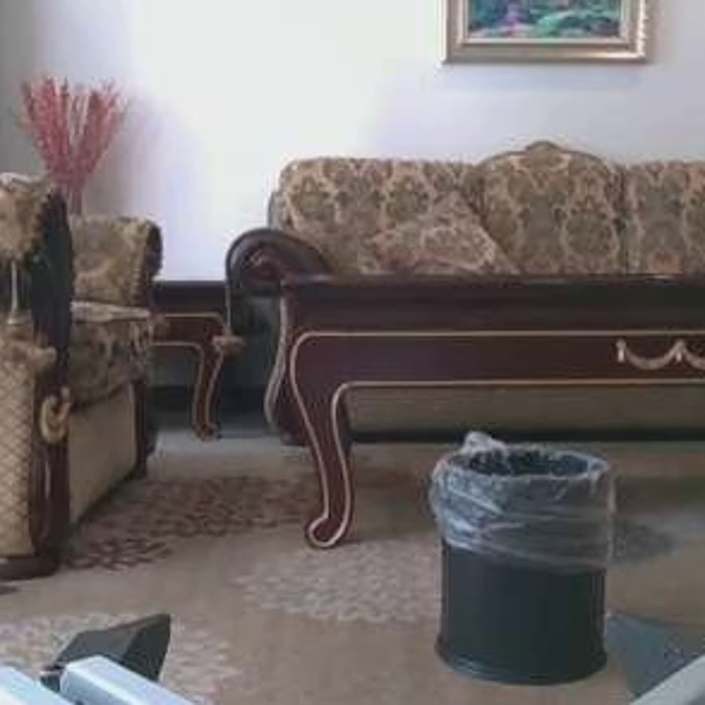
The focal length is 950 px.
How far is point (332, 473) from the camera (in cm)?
175.9
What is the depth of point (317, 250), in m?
2.903
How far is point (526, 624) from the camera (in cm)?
117.1
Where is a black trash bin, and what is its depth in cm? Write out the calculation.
Position in the image: (521, 511)
Edges: (444, 558), (607, 558)
Size in pixels = 607 - 444 = 163 px
Physical size: about 20.3 cm
Distance from the camera = focal length * physical size / size in pixels = 950 * 20.3 / 163 = 118.3 cm
